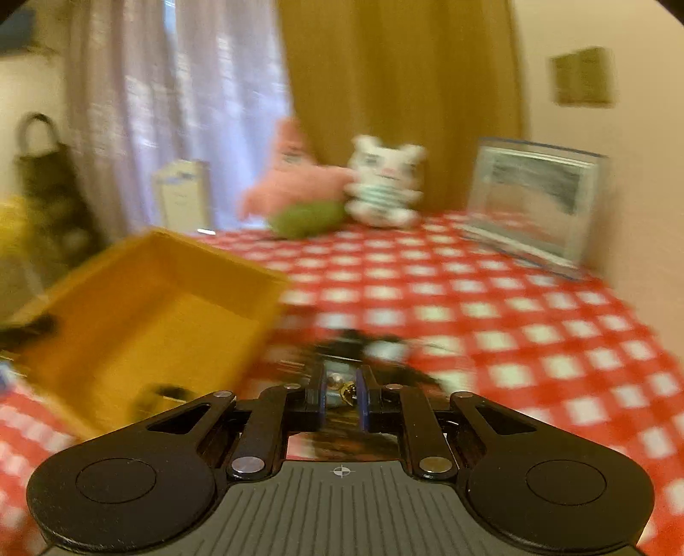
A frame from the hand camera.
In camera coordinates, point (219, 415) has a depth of 0.07 m.
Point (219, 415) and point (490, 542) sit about 0.07 m from each other.
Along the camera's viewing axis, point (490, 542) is 0.03 m out.
